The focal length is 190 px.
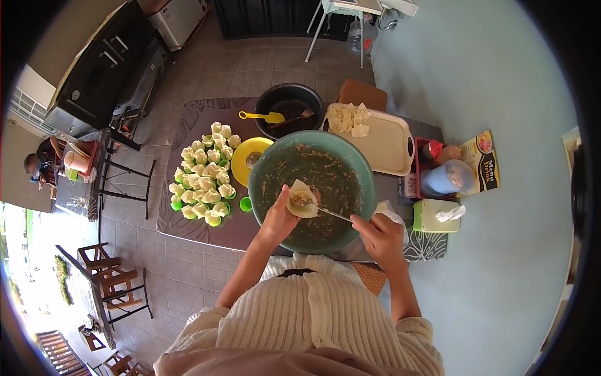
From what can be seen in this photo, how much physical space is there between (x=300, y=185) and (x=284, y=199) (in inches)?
1.79

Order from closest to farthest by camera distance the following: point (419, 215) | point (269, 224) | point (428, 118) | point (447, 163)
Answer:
1. point (269, 224)
2. point (447, 163)
3. point (419, 215)
4. point (428, 118)

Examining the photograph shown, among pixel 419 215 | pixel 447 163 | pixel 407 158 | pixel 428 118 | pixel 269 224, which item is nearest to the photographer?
pixel 269 224

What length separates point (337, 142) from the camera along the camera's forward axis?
55.3cm

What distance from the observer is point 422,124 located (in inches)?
26.80

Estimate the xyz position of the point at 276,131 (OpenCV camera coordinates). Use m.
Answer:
(-0.062, -0.229, 0.681)

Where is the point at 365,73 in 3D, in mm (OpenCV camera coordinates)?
(728, -1202, 1548)

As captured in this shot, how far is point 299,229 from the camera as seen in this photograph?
62.1cm

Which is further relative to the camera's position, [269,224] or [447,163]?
[447,163]

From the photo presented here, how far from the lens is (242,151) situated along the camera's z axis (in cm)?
66.4

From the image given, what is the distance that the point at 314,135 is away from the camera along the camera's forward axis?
54.7 centimetres

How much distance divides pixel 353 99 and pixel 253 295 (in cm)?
107.8

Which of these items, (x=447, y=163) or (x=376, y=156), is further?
(x=376, y=156)

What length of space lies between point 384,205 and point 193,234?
2.283ft

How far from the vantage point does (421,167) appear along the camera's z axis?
644mm

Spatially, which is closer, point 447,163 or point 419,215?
point 447,163

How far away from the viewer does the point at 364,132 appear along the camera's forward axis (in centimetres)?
65.5

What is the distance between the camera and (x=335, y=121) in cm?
66.2

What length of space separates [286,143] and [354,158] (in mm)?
207

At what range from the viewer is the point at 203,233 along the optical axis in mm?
635

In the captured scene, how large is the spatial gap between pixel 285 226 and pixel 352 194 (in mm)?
319

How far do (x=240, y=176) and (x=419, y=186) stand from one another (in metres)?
0.681

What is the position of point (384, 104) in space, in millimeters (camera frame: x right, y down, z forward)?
(571, -560, 1011)
